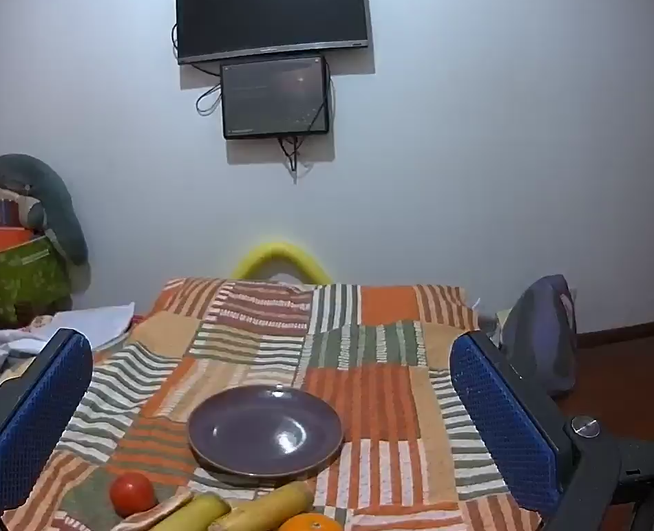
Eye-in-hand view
Query: Is the spot at pixel (x=613, y=167) or the spot at pixel (x=217, y=292) the nearer one? Answer in a sentence.
Result: Between the spot at pixel (x=613, y=167) and the spot at pixel (x=217, y=292), the one closer to the camera is the spot at pixel (x=217, y=292).
Query: farther from camera: the spot at pixel (x=381, y=467) or the spot at pixel (x=518, y=75)? Answer in a sentence.
Result: Comparing how far the spot at pixel (x=381, y=467) and the spot at pixel (x=518, y=75) are from the camera, the farther is the spot at pixel (x=518, y=75).
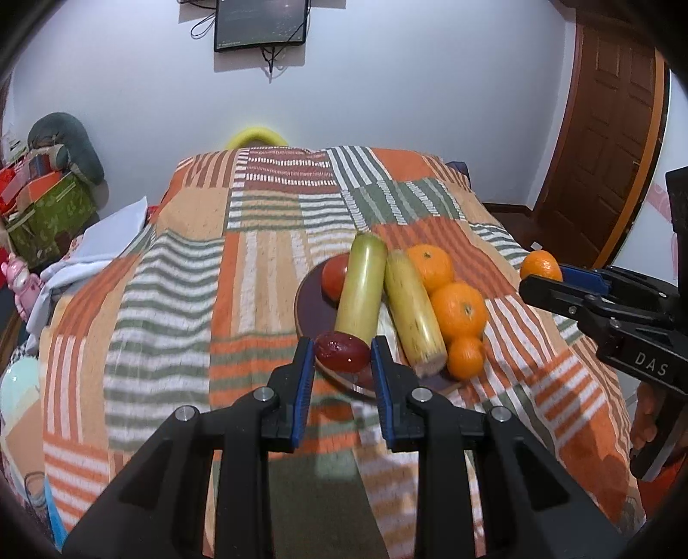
Query: Is the spot at pixel (x=309, y=296) or the spot at pixel (x=363, y=110) the nearer one? Answer in a sentence.
Result: Between the spot at pixel (x=309, y=296) and the spot at pixel (x=363, y=110), the one closer to the camera is the spot at pixel (x=309, y=296).
Query: farther from camera: the spot at pixel (x=170, y=273) or the spot at pixel (x=505, y=404)? Answer in a sentence.
Result: Comparing how far the spot at pixel (x=170, y=273) and the spot at pixel (x=505, y=404) are from the camera, the farther is the spot at pixel (x=170, y=273).
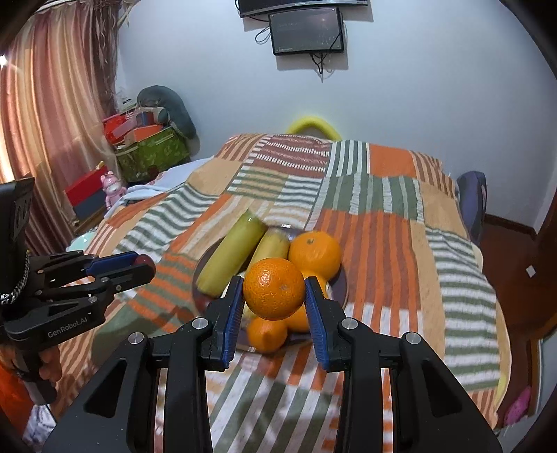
Query: Is the spot at pixel (x=258, y=415) or the spot at pixel (x=398, y=299) the nearer one? Answer in a sentence.
Result: Between the spot at pixel (x=258, y=415) and the spot at pixel (x=398, y=299), the one closer to the camera is the spot at pixel (x=258, y=415).
Query: farther from camera: the spot at pixel (x=379, y=280) or the spot at pixel (x=305, y=408)? Answer in a sentence.
Result: Comparing how far the spot at pixel (x=379, y=280) and the spot at pixel (x=305, y=408) are from the camera, the farther is the spot at pixel (x=379, y=280).
